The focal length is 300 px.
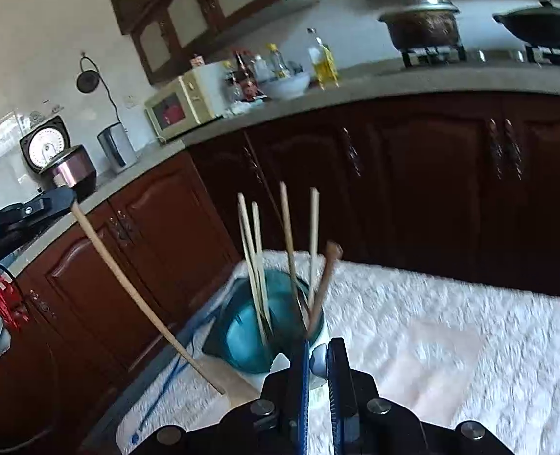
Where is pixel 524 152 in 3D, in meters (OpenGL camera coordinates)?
(0.551, 0.202, -0.516)

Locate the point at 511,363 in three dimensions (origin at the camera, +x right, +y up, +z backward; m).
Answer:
(0.257, -0.143, -0.236)

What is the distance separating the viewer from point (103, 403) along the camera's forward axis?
3.297 feet

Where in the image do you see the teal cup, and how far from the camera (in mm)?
(259,330), 351 mm

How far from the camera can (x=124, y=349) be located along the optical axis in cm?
110.4

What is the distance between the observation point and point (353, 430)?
64 mm

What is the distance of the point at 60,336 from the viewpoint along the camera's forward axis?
90.4 cm

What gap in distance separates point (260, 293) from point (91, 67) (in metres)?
1.789

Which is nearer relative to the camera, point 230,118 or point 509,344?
point 509,344

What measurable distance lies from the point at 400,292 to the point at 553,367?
0.225 m

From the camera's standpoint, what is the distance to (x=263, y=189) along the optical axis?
3.768ft

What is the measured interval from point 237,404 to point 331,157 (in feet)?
2.391

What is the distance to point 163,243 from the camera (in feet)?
4.073

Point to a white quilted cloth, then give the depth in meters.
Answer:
(479, 413), 0.220 meters

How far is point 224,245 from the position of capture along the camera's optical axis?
4.886ft

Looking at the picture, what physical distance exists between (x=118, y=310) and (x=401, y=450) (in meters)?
1.288

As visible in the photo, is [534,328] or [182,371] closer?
[534,328]

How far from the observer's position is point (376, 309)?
38.0cm
